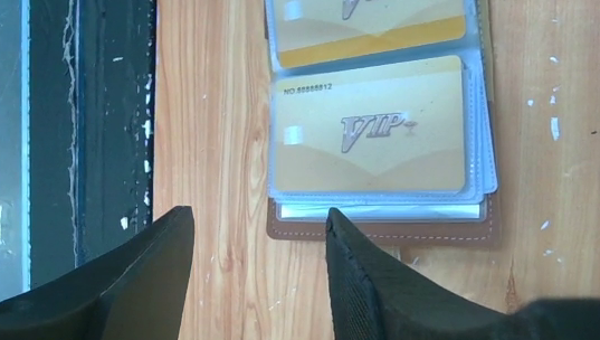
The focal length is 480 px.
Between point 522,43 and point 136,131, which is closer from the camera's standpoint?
point 522,43

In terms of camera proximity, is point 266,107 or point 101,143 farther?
point 101,143

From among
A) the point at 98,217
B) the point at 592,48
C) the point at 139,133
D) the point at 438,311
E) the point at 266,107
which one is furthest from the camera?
the point at 98,217

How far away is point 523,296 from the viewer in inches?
7.90

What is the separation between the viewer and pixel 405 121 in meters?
0.201

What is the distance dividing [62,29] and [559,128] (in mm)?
302

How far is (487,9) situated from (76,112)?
0.257 metres

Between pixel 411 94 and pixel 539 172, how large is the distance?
59 mm

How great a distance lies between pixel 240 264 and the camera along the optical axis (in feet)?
0.868

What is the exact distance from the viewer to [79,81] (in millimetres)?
313

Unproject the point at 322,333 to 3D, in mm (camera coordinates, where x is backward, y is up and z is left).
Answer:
(-244, -82, -11)

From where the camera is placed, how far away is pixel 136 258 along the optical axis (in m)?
0.100

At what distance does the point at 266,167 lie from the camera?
9.96 inches

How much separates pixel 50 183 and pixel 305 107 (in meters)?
0.214

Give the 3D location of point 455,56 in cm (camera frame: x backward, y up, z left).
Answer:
(-19.4, 4.5, -6.2)

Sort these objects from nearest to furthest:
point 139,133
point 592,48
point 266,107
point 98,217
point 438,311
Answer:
point 438,311, point 592,48, point 266,107, point 139,133, point 98,217

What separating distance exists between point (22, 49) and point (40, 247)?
146 mm

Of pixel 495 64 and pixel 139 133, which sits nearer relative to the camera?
pixel 495 64

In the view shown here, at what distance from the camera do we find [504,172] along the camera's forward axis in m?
0.201

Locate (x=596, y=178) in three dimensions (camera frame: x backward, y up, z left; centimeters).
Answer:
(-18.6, -0.3, -11.1)

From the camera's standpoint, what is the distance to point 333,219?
0.444 feet

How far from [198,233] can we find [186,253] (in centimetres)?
14.3

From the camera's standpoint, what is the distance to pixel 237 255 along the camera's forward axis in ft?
0.870
